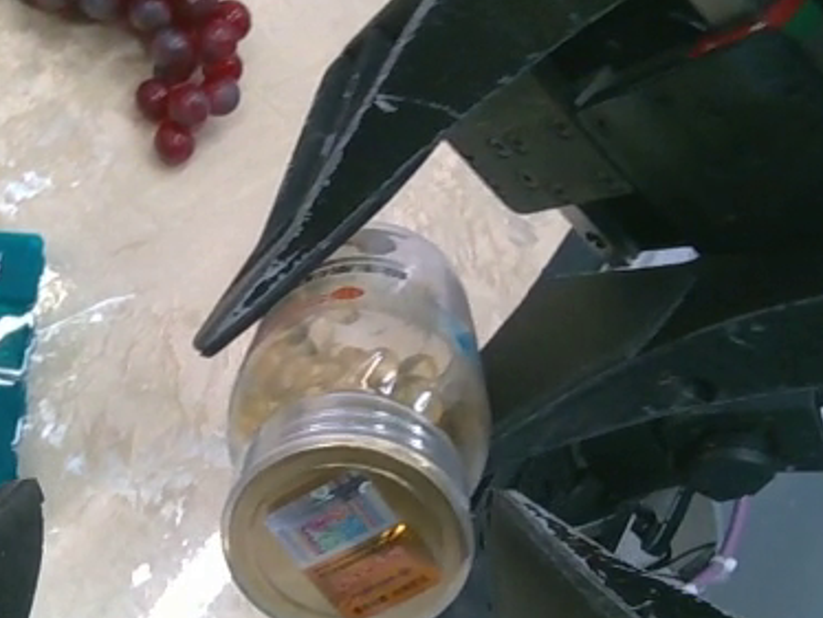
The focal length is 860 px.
Horizontally, the bottle seen at (x=359, y=405) is offset from the gripper to the right.
In the gripper's forward direction, the gap from the tips to the bottle seen at (x=359, y=405) measures 0.5 cm.
